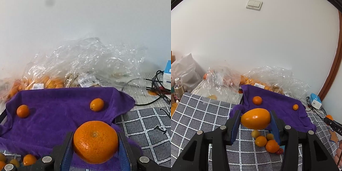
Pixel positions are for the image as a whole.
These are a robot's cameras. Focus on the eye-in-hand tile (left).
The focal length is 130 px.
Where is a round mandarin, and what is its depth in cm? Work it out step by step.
Pixel: (95, 141)
Opposite edges: (72, 142), (118, 142)
Size in the image = 118 - 72 = 46 px
Real size ≈ 3.8 cm
Depth = focal length · real size / size in the image = 130 · 3.8 / 46 = 10.7 cm
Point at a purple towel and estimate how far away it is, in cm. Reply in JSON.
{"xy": [55, 123], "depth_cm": 30.6}
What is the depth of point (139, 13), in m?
0.364
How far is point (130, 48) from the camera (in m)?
0.351
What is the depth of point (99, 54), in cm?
39.5
